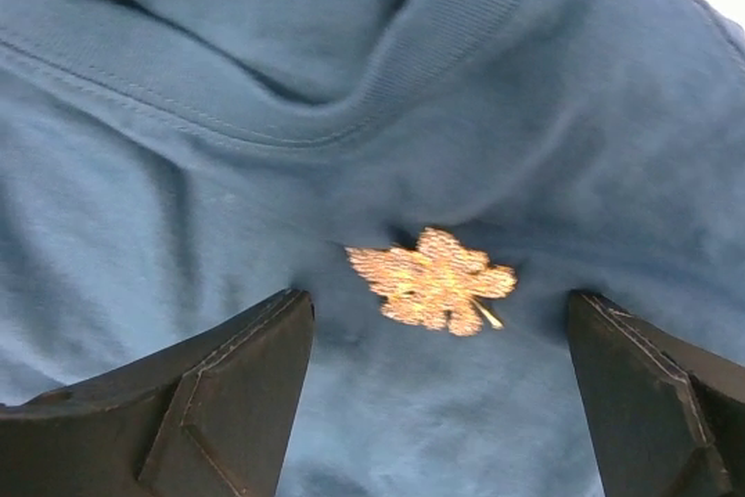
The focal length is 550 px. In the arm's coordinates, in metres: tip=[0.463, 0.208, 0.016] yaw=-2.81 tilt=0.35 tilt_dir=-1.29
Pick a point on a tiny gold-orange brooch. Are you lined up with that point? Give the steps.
Tiny gold-orange brooch: pixel (432, 287)
Going straight down, the gripper lands at: (429, 270)
Gap right in the picture ≈ 0.001 m
Gap up in the picture ≈ 0.000 m
Picture right, in the arm's axes = (cos(yaw), sin(yaw)) = (cos(-2.81), sin(-2.81)) = (-0.946, -0.326)
Picture up, in the arm's axes = (-sin(yaw), cos(yaw)) = (0.326, -0.946)
Move = gap right × picture right + gap up × picture up = 0.001 × (-0.946, -0.326) + 0.000 × (0.326, -0.946) = (-0.001, 0.000) m
Target = tip + move = (0.463, 0.208) + (-0.001, 0.000) = (0.462, 0.208) m
Length of the move = √((-0.001)² + 0.000²) = 0.001 m
Lined up (within 0.02 m)? 0.001 < 0.02, so yes
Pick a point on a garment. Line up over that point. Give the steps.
Garment: pixel (244, 98)
Going straight down, the gripper lands at: (429, 270)
Gap right in the picture ≈ -0.039 m
Gap up in the picture ≈ 0.052 m
Picture right, in the arm's axes = (cos(yaw), sin(yaw)) = (cos(-2.81), sin(-2.81)) = (-0.946, -0.326)
Picture up, in the arm's axes = (-sin(yaw), cos(yaw)) = (0.326, -0.946)
Move = gap right × picture right + gap up × picture up = -0.039 × (-0.946, -0.326) + 0.052 × (0.326, -0.946) = (0.054, -0.036) m
Target = tip + move = (0.463, 0.208) + (0.054, -0.036) = (0.517, 0.172) m
Length of the move = √(0.054² + (-0.036)²) = 0.065 m
Lined up before moving (within 0.02 m)? 0.065 ≥ 0.02, so no
